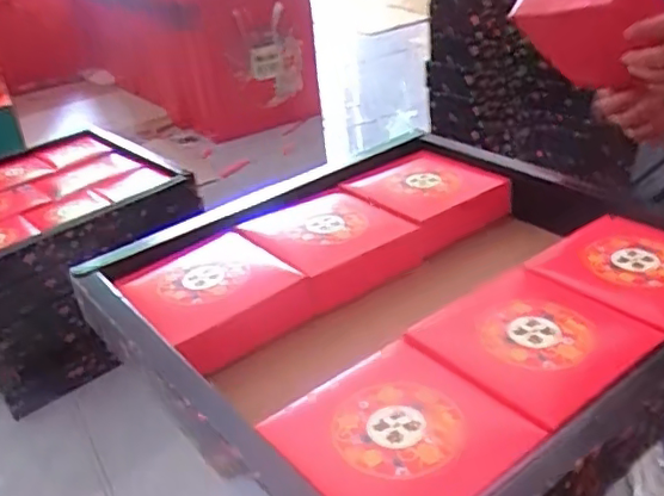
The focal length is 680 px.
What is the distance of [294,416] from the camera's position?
0.468m

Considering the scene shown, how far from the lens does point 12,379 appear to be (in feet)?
3.782

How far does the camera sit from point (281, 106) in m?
2.501

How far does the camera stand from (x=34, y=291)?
113.6 cm

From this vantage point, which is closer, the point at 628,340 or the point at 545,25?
the point at 628,340

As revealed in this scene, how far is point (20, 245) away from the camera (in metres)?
1.125

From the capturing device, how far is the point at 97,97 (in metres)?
2.768

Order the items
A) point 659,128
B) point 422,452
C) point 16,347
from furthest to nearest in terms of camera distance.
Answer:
point 16,347, point 659,128, point 422,452

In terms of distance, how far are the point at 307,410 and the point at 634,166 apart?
36.95 inches

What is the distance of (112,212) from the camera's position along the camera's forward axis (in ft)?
3.931

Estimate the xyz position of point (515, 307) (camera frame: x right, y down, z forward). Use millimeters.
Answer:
(137, 44, 508)

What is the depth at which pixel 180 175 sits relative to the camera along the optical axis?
1.319 meters

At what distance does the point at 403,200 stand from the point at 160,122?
1.907 metres

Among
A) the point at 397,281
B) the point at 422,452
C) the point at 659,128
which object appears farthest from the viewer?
the point at 659,128

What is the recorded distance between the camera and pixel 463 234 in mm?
694

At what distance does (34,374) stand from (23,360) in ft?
0.100

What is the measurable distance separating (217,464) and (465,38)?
1.137m

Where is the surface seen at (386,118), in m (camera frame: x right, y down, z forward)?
(0.220, -0.524, 2.755)

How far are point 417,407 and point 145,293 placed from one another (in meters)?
0.275

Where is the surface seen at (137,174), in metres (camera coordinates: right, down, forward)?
(-0.380, -0.144, 1.333)

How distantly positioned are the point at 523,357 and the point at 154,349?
256 mm

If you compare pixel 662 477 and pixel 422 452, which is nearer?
pixel 422 452

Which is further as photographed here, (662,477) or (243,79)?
(243,79)
